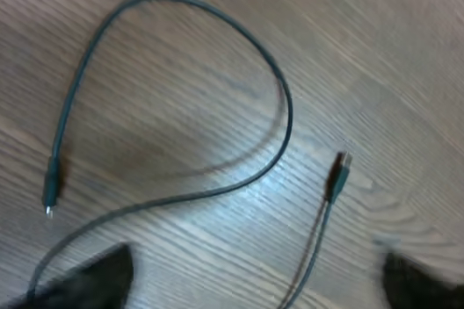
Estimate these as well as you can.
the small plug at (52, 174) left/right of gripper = left
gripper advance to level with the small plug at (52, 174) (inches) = 4.1
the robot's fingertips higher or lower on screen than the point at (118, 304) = higher
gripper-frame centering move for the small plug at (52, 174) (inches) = left: 5.8 and down: 1.0
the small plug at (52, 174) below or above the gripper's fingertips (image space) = above
